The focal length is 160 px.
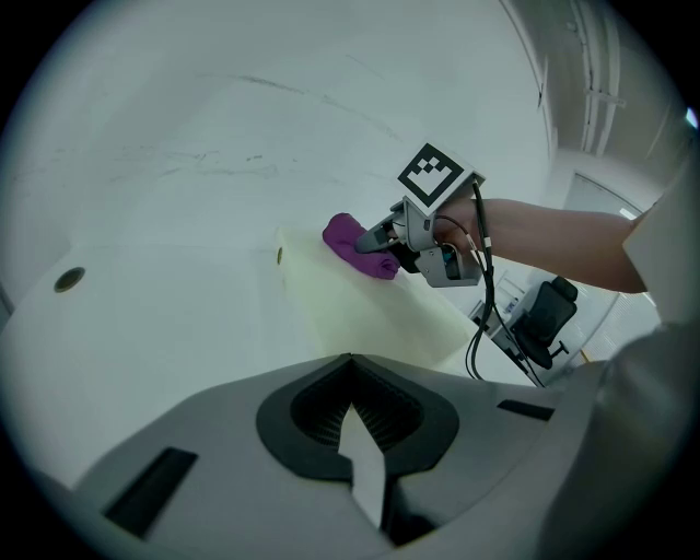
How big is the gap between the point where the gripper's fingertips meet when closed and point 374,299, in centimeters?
11.9

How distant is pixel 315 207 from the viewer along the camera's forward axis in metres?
0.32

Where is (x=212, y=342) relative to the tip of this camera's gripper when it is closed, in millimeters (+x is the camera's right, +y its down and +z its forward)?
(-159, 17, 33)

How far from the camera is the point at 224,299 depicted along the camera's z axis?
0.641 feet

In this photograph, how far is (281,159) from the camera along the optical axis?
240 mm

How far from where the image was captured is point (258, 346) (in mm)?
166

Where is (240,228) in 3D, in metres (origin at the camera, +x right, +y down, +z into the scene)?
(-0.212, -0.097, 0.275)

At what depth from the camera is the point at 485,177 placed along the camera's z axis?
144mm

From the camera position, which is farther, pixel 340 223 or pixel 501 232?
pixel 340 223

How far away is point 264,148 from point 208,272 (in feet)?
0.74

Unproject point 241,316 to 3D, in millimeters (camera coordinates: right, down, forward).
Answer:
(-140, 49, 187)

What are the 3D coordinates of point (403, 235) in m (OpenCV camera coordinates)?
(0.065, -0.053, 0.197)

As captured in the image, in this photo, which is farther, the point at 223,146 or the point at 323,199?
the point at 323,199

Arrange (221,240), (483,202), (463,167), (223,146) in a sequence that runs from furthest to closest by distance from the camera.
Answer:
(221,240) > (223,146) > (483,202) > (463,167)

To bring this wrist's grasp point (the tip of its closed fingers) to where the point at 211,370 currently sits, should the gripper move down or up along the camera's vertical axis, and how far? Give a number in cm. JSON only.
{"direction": "down", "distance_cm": 3.6}

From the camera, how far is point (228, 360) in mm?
136

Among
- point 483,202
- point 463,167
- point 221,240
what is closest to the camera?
point 463,167

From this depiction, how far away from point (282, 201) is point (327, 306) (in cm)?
23.3

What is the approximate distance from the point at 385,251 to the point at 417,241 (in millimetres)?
75

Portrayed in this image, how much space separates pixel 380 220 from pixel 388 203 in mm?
47

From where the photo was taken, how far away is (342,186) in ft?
1.05

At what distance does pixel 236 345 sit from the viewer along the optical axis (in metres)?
0.15

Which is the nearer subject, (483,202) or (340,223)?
(483,202)

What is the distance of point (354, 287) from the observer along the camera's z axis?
0.23 m

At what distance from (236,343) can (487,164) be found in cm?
89.8

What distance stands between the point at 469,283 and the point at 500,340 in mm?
1673

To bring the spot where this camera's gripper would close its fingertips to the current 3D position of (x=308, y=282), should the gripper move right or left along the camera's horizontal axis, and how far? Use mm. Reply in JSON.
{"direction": "left", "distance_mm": 60}
